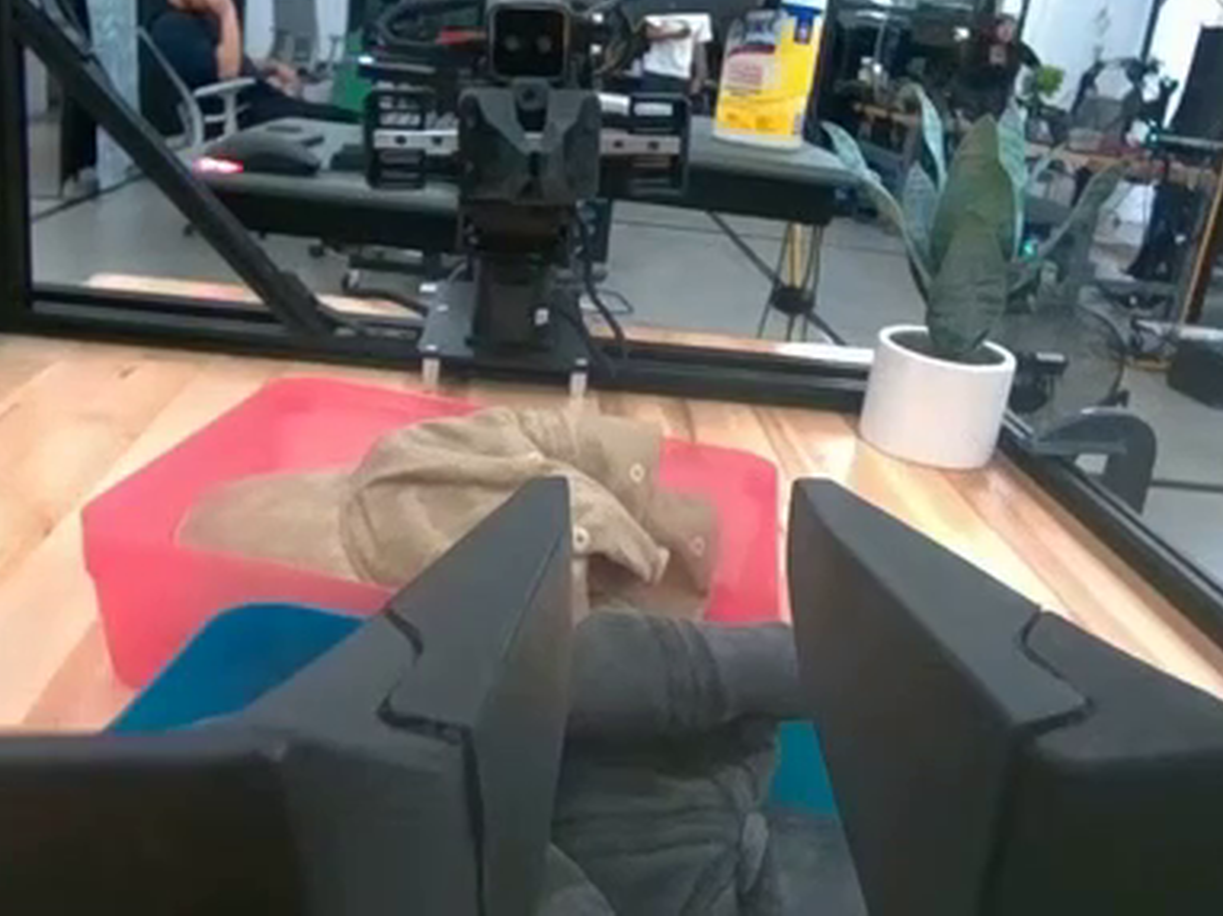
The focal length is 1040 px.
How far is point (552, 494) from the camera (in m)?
0.10
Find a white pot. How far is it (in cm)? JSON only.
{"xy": [933, 417], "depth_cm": 70.1}
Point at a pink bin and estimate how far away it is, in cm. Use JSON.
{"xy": [305, 424], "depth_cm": 53.3}
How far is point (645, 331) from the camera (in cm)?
88.3
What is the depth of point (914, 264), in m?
0.71
